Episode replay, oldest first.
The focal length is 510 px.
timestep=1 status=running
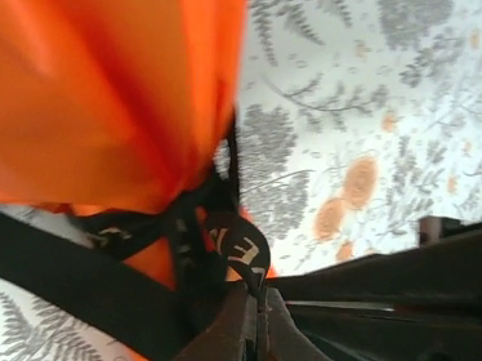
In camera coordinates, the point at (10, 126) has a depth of 146 mm.
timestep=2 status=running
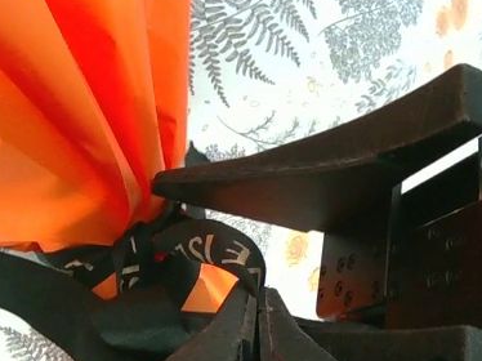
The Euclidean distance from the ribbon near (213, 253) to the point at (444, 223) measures 74 mm.
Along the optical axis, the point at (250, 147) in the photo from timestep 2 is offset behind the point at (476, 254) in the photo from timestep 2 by 197 mm.
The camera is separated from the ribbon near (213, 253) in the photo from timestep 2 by 168 mm.
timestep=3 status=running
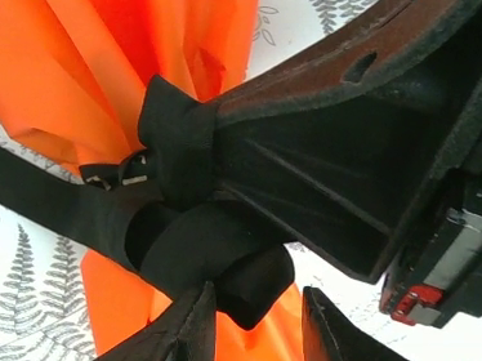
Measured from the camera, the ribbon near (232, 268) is 150 mm away.
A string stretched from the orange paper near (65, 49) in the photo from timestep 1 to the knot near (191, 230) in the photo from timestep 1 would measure 74 mm.
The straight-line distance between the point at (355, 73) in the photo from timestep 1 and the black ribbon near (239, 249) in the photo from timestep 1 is 214 mm.
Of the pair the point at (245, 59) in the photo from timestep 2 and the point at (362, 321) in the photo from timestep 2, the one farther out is the point at (245, 59) in the photo from timestep 2.
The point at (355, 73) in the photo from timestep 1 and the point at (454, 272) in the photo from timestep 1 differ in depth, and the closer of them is the point at (454, 272) in the photo from timestep 1.
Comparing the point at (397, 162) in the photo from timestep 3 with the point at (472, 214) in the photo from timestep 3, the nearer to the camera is the point at (472, 214) in the photo from timestep 3.
